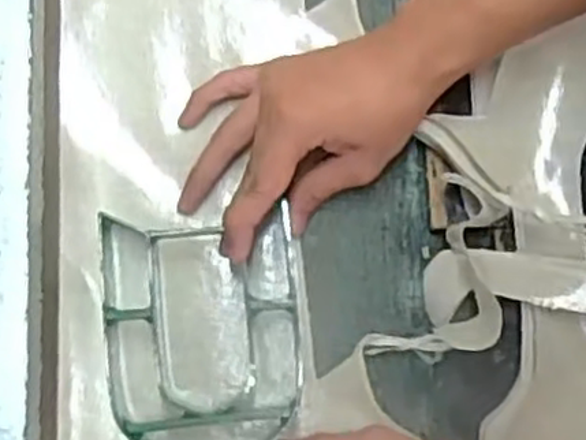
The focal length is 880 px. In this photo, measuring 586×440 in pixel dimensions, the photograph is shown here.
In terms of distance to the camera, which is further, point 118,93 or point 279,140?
point 118,93

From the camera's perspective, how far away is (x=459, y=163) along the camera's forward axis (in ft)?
1.661

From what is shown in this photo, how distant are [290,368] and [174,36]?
212 millimetres

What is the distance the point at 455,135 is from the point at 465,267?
0.250 ft

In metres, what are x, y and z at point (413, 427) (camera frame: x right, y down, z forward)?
(0.068, 0.117, 0.513)

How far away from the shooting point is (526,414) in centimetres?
52.8

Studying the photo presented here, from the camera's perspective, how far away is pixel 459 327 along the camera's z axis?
0.514 meters

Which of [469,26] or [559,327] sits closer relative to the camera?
[469,26]

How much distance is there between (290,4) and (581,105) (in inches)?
7.18

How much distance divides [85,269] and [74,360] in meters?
0.052

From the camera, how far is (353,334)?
0.512 m

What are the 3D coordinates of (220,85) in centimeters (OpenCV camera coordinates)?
(-4.3, -8.0, 51.2)

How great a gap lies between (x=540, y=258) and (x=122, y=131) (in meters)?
0.254

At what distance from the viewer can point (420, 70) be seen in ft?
1.553

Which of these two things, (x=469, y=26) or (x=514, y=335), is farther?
(x=514, y=335)

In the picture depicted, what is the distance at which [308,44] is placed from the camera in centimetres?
52.9

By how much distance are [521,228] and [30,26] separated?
0.294 metres

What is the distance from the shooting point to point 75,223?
0.519m

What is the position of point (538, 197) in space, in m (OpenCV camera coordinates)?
(0.142, -0.014, 0.516)

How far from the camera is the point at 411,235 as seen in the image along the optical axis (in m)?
0.523

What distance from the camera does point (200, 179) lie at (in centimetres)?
51.2
